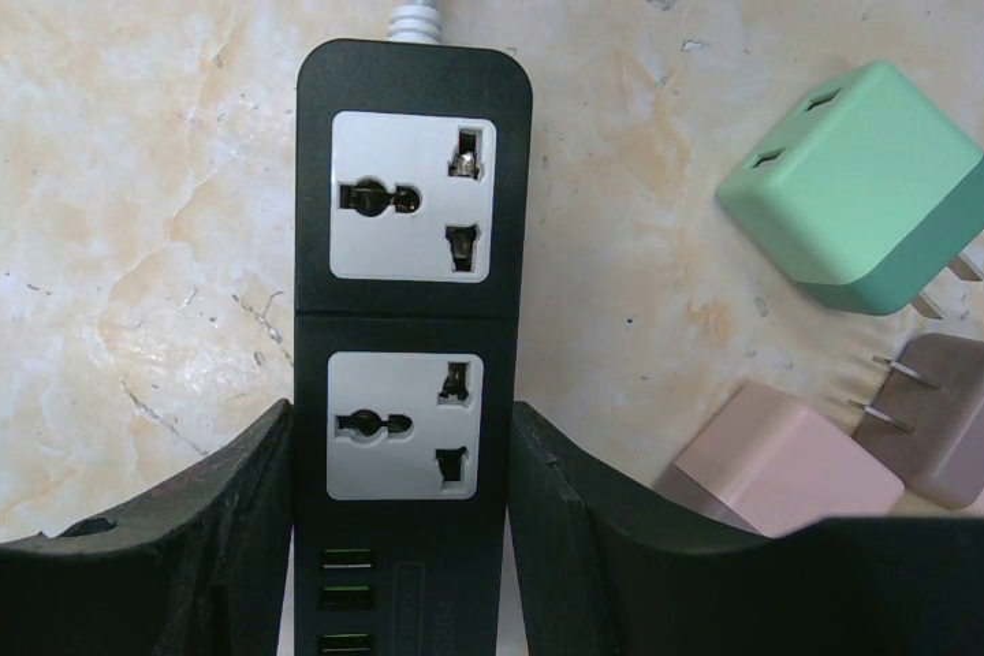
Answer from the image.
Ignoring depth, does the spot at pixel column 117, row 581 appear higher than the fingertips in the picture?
No.
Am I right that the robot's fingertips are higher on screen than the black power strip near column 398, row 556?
Yes.
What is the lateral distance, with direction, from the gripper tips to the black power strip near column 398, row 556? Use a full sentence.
For the fingers to line up with the black power strip near column 398, row 556, the hand should shift 0.2 cm to the left.
